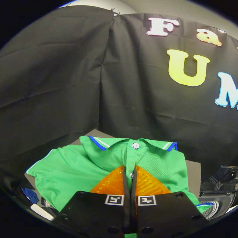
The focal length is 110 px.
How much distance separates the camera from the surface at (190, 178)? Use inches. Approximately 7.5 in.
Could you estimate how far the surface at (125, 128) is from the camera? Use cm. 87.8 cm, roughly.
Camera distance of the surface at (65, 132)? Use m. The camera is 0.697 m from the surface at (65, 132).
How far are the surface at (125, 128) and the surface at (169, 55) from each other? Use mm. It's about 733 mm.
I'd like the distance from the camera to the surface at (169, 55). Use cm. It's 57.9 cm away.
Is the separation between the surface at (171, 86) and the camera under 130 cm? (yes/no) Yes.
